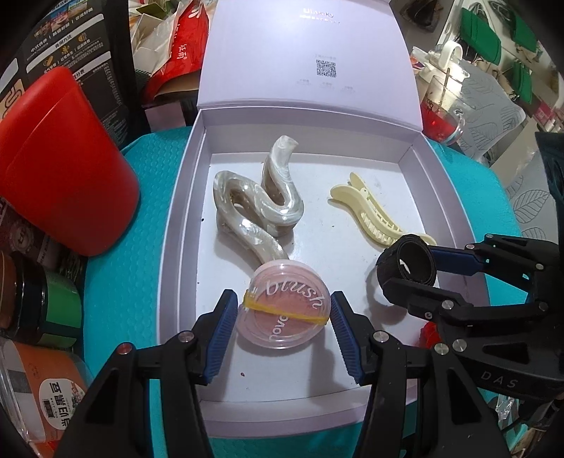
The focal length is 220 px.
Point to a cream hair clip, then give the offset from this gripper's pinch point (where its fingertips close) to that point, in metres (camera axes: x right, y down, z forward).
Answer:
[370,215], offset (0.075, -0.054, 0.039)

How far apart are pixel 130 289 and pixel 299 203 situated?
14.9 centimetres

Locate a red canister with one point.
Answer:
[59,169]

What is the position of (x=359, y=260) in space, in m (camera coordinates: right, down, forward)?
(0.064, 0.018, 0.169)

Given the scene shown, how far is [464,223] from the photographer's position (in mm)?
138

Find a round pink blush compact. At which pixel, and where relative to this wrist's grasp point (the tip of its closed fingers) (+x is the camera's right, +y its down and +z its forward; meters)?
(285, 313), offset (0.003, 0.006, -0.018)

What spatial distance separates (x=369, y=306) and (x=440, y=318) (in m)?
0.073

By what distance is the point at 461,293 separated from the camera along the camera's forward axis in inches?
5.40

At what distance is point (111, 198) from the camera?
133mm

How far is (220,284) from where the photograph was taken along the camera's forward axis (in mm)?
150

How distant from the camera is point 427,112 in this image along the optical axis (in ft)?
0.802

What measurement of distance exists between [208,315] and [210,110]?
15.7cm

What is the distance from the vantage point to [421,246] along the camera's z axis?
0.434 feet

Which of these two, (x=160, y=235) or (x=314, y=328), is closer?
(x=314, y=328)

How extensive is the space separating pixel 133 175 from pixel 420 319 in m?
0.294

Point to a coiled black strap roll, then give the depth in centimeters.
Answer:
(410,262), 13.9 centimeters

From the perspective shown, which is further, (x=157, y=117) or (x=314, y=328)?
(x=157, y=117)

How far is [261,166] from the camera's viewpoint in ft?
0.648

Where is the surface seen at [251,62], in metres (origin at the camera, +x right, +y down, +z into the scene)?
(-0.026, -0.155, 0.144)

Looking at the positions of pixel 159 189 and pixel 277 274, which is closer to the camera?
pixel 277 274

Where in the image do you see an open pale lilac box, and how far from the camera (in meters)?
(183,197), 0.130 meters

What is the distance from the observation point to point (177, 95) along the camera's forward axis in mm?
172
